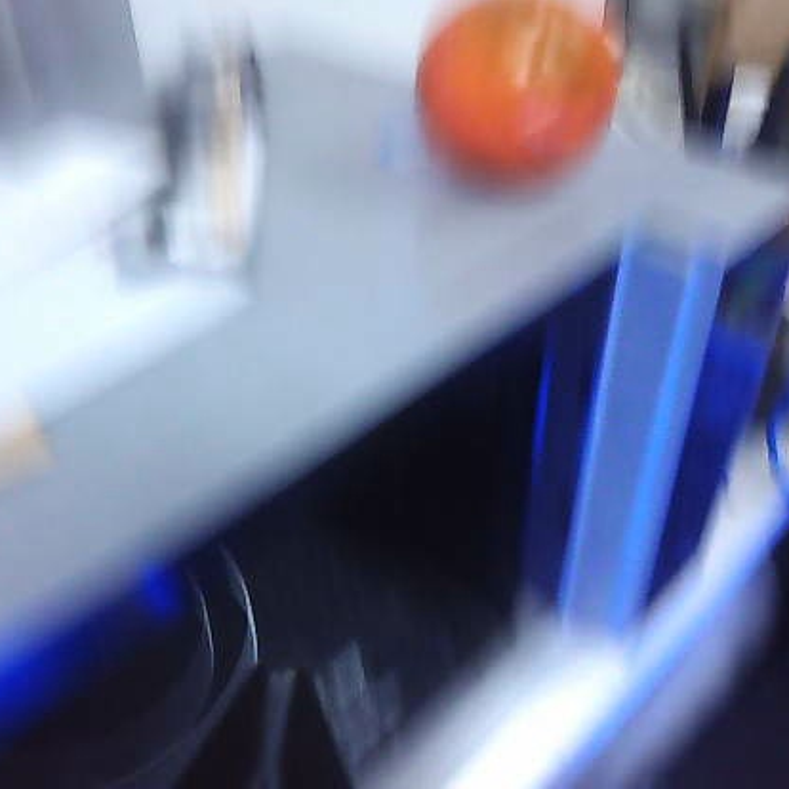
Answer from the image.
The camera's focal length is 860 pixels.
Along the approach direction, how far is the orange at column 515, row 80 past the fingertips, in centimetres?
24.1 centimetres ahead.
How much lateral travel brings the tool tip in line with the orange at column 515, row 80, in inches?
Close to 2.3 inches to the right.
